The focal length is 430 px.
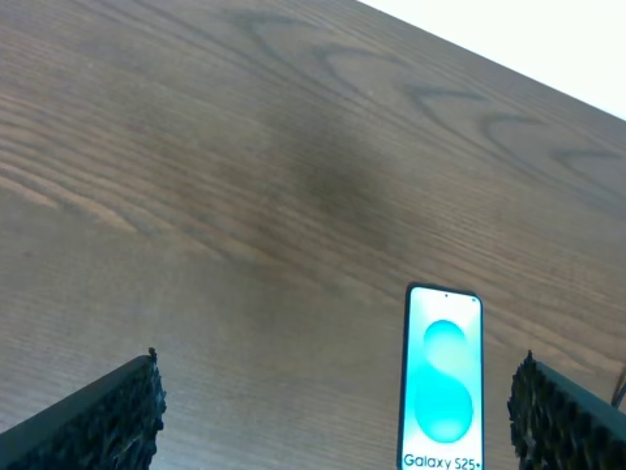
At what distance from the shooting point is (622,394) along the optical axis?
39.9 centimetres

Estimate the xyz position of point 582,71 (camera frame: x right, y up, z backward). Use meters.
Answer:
(0.332, 0.202, -0.496)

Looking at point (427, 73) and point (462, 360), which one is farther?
point (427, 73)

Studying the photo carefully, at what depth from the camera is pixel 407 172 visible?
430 millimetres

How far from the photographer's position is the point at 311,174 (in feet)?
1.326

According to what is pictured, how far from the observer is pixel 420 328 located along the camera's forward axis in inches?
14.59

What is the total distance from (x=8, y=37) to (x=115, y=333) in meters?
0.276

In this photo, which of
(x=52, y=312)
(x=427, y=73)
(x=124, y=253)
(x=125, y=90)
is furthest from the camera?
(x=427, y=73)

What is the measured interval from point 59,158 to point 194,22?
19.0 centimetres

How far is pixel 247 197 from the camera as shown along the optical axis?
38.2cm

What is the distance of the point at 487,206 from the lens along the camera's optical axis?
0.440 m

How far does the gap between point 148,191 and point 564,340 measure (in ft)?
1.367

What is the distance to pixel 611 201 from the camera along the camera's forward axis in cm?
48.6

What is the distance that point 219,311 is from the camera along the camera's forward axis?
1.127 feet

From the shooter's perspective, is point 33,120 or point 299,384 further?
point 33,120

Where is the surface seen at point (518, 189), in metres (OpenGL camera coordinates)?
(0.230, 0.050, -0.458)

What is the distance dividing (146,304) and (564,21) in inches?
20.08

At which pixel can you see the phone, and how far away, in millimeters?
(444,381), 357 millimeters
